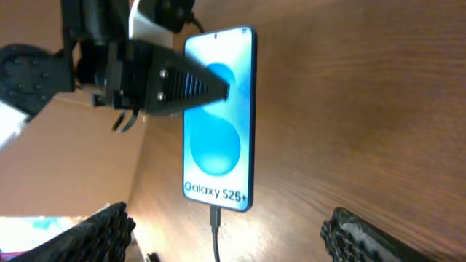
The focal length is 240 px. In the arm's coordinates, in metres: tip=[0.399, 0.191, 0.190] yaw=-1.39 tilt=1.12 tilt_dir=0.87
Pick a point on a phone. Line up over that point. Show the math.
Phone: at (219, 123)
Spot straight below the gripper: (407, 216)
Gap right in the image: about -0.083 m
Gap up in the image: about 0.077 m
Image right, in the arm's axes = (cos(yaw), sin(yaw)) = (cos(-1.39), sin(-1.39)) = (0.180, -0.984)
Image up, in the arm's axes = (-sin(yaw), cos(yaw)) = (0.984, 0.180)
Move = gap right * image right + gap up * image up = -0.083 * (0.180, -0.984) + 0.077 * (0.984, 0.180) = (0.061, 0.096) m
Goal = tip + move = (0.399, 0.191) + (0.061, 0.096) = (0.460, 0.287) m
Length of the move = sqrt(0.061^2 + 0.096^2) = 0.114 m
Lined up before moving (within 0.02 m)? 0.114 >= 0.02, so no
